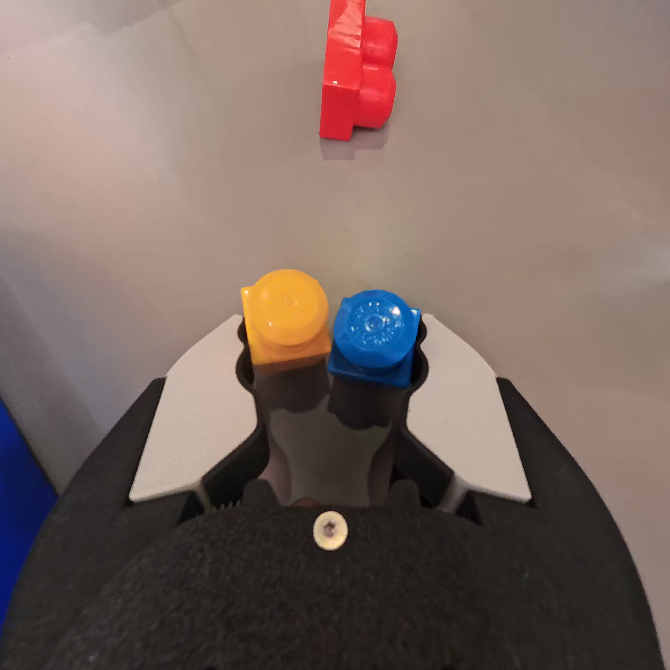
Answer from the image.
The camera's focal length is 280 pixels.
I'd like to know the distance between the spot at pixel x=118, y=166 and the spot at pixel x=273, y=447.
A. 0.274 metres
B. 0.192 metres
B
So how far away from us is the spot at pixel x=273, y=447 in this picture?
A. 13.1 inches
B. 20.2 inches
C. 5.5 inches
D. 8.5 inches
C
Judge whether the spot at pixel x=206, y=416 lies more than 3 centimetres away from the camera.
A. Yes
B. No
A
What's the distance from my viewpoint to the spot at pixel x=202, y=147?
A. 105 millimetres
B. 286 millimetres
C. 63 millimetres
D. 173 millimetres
D
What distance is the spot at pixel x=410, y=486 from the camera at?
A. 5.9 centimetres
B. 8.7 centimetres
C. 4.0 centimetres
A
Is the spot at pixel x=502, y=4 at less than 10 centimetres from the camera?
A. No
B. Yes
A
